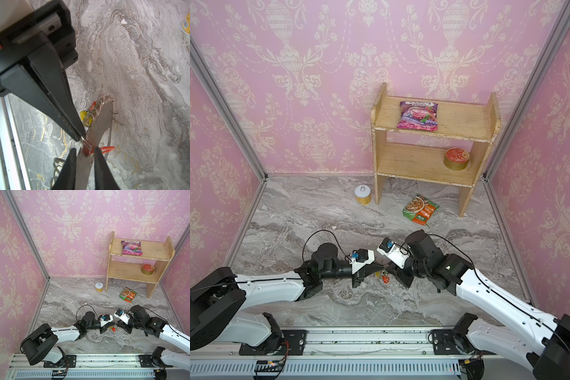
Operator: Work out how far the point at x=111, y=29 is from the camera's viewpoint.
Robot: About 0.328m.
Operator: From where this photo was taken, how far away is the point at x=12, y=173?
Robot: It's roughly 0.213m from the lens.
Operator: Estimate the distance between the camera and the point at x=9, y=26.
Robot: About 0.072m.
